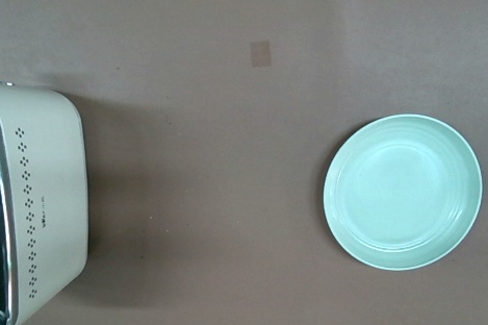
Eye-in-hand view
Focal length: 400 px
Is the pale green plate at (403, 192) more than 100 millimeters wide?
Yes.

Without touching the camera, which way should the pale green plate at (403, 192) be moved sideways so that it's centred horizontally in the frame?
Left.

